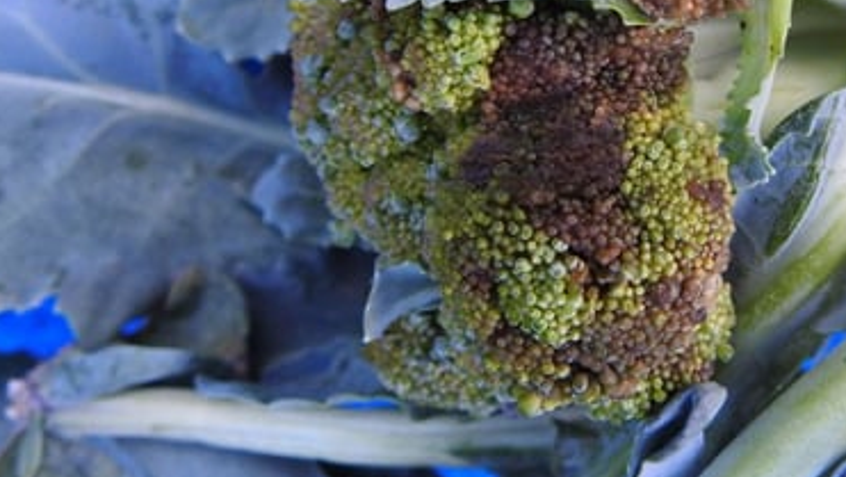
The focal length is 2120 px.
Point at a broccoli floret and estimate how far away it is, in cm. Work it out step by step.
Pixel: (523, 199)
Edge pixels: (340, 3), (696, 377)
Size in the image = √((696 - 340)² + (377 - 3)²) = 516 px
True size ≈ 7.5 cm
Depth = focal length · true size / size in the image = 2120 · 7.5 / 516 = 30.8 cm
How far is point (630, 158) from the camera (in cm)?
30.5
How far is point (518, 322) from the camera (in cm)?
30.7
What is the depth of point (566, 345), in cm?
31.1
